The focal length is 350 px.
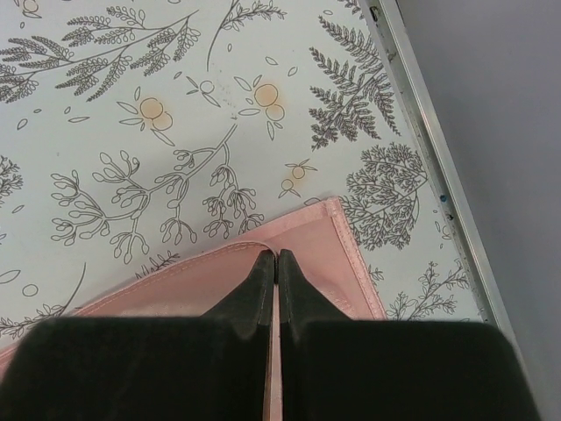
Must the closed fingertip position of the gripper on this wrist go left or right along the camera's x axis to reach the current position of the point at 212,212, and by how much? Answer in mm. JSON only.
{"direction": "left", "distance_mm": 33}

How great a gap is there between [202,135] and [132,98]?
0.037 meters

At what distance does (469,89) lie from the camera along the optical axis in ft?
0.672

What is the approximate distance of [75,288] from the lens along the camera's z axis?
0.530 feet

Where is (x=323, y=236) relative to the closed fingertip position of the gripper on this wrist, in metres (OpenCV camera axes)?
(0.024, -0.007, 0.038)

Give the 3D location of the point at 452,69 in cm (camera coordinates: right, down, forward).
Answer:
(10.5, -8.8, 20.9)

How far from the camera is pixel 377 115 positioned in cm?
19.3

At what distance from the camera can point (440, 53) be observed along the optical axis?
0.212 metres

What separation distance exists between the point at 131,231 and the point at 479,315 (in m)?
0.208

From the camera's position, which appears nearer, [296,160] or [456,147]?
[296,160]

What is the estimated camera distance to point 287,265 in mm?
122

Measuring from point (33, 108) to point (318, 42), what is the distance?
5.65 inches

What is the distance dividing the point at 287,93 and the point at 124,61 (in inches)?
3.19

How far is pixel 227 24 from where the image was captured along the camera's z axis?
174 millimetres

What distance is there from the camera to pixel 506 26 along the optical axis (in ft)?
0.560

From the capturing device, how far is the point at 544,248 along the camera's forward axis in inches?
7.96

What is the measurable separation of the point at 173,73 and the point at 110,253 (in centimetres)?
9.3

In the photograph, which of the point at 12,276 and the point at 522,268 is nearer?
the point at 12,276

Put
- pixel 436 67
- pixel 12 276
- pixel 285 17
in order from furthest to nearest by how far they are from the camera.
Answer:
pixel 436 67
pixel 285 17
pixel 12 276

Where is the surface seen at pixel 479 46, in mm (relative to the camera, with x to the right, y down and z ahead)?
(110, -93, 188)

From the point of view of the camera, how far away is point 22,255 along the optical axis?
6.16 inches

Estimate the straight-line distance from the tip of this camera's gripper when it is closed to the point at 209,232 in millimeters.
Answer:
44

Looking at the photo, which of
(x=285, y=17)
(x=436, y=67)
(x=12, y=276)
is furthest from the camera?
(x=436, y=67)

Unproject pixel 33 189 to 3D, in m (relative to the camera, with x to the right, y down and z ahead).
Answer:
(-0.114, -0.011, 0.157)

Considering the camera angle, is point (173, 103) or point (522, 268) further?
point (522, 268)

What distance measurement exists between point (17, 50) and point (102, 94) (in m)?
0.039

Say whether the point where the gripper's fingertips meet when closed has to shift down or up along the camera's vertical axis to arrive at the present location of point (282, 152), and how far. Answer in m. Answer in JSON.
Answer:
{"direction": "up", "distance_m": 0.052}
